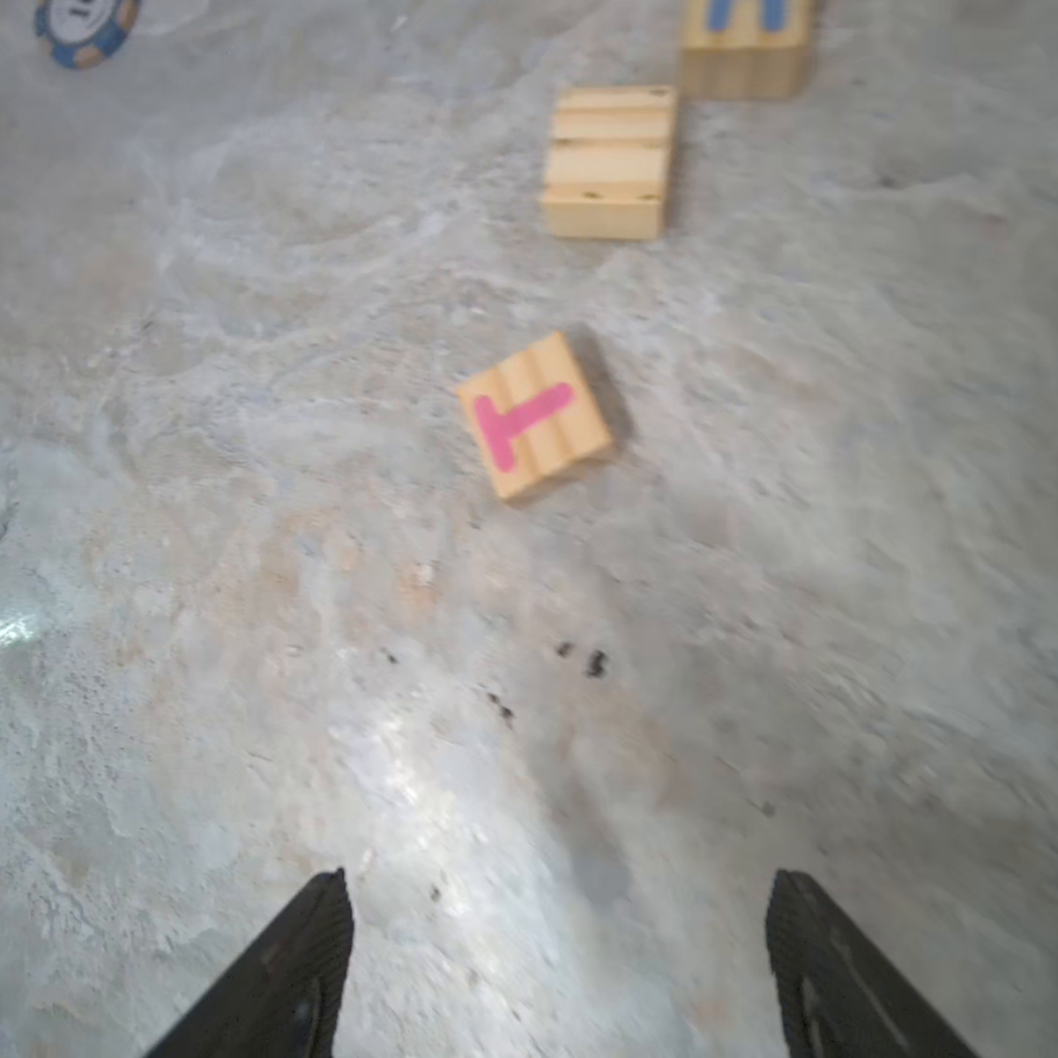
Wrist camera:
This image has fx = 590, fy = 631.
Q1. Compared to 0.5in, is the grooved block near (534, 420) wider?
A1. Yes

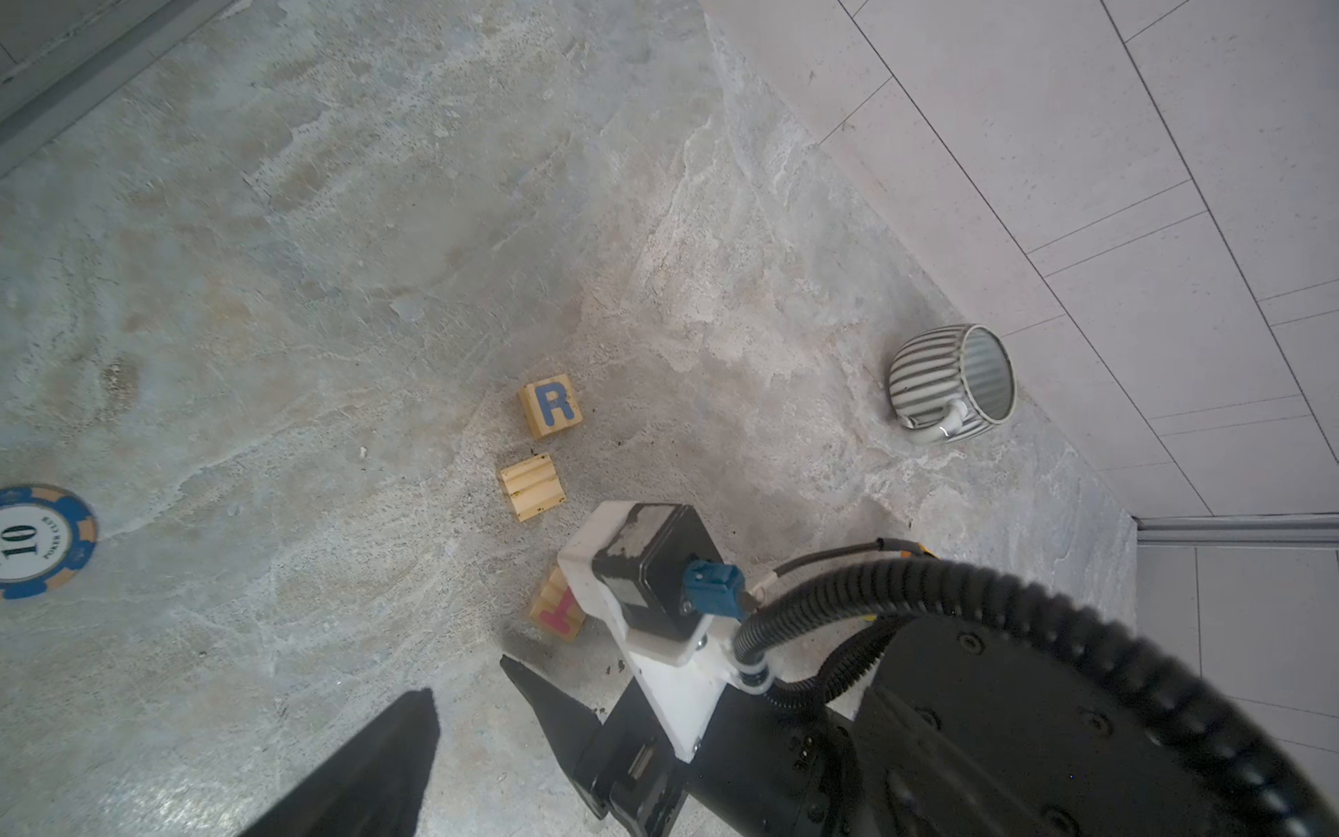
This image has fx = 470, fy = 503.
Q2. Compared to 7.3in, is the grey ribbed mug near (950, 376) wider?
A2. No

